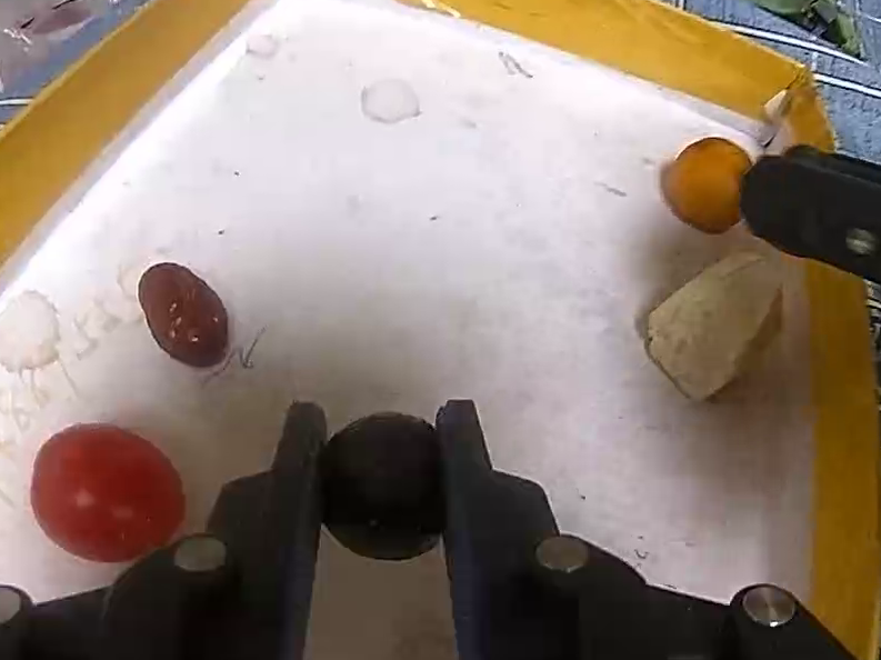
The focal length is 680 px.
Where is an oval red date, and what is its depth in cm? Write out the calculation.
Pixel: (182, 313)
Opposite edges: (152, 267), (217, 364)
Apparent size = sqrt((217 - 152)^2 + (364 - 267)^2) = 117 px
Actual size: about 3.0 cm
Depth = focal length * actual size / apparent size = 680 * 3.0 / 117 = 17.4 cm
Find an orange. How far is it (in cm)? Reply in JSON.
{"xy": [704, 182], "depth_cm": 20.7}
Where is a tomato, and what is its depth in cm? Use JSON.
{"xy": [106, 489], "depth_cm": 12.0}
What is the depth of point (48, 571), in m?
0.13
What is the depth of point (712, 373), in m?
0.17
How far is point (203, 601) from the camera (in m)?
0.07
